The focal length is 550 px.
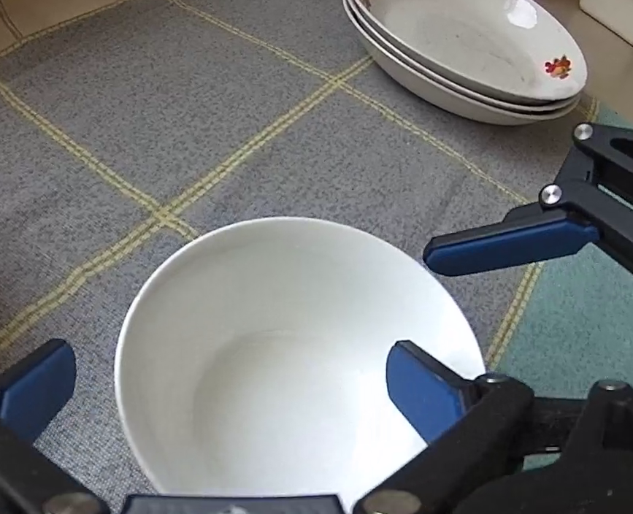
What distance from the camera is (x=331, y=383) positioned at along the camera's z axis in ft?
0.599

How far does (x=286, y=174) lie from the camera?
27.3 centimetres

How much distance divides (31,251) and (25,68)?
0.140 m

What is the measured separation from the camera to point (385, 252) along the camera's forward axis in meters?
0.183

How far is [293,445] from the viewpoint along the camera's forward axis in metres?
0.164

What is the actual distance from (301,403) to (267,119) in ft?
0.573

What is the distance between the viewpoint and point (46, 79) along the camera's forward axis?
278mm

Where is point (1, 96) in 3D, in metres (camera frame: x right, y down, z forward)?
(-0.177, -0.090, 0.262)

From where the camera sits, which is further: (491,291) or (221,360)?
(491,291)

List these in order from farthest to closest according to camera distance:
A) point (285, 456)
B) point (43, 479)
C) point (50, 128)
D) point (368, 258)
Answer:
point (50, 128), point (368, 258), point (285, 456), point (43, 479)

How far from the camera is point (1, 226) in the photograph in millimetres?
214

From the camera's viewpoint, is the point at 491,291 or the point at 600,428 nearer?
the point at 600,428

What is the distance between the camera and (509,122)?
318 millimetres

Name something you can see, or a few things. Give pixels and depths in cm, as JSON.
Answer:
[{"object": "grey checked cloth", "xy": [165, 78], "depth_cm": 29.9}, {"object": "shallow white bowl", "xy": [296, 355], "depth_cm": 18.5}]

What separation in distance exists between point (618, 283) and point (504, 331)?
9.7cm

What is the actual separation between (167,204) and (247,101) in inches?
3.56

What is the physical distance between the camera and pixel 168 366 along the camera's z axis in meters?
0.154

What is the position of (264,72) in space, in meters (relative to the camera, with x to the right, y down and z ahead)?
(-0.030, -0.113, 0.321)
